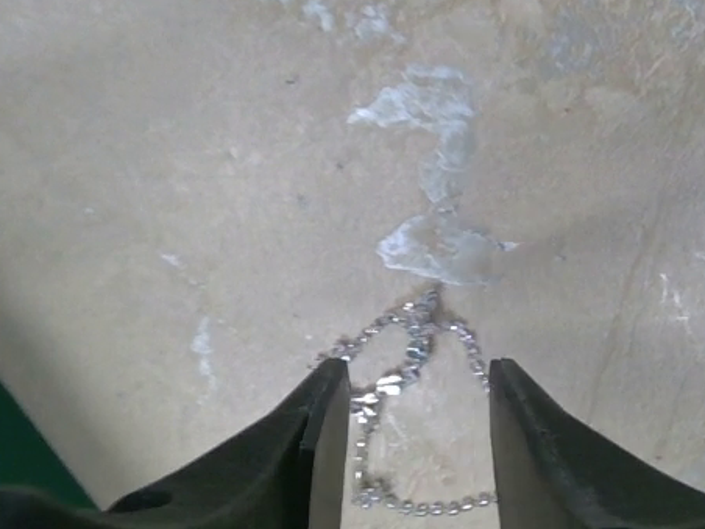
Q: Which is at less depth: pixel (222, 52) or pixel (328, 408)?
A) pixel (222, 52) B) pixel (328, 408)
A: B) pixel (328, 408)
Q: please estimate depth for pixel (485, 130)
A) 173 millimetres B) 86 millimetres
A: A) 173 millimetres
Q: Tell me the distance from the viewpoint to pixel (153, 136).
A) 199 millimetres B) 99 millimetres
A: A) 199 millimetres
